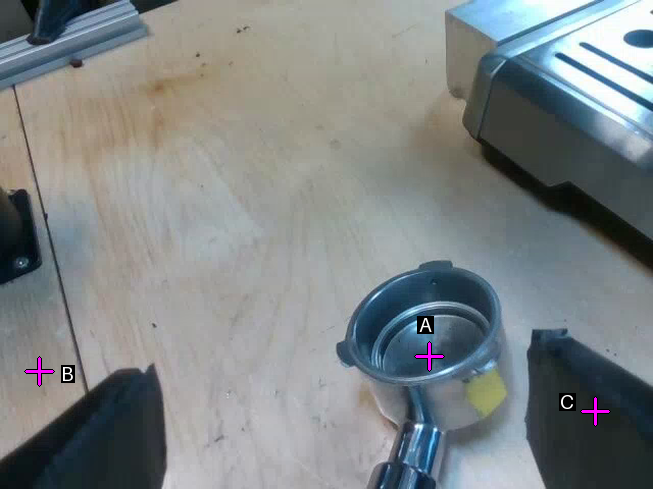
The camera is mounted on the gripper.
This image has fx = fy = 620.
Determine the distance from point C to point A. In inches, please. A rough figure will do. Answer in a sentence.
My estimate is 6 in.
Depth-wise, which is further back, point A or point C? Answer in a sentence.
Point A sits farther back.
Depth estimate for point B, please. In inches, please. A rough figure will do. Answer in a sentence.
It's about 12 in away.
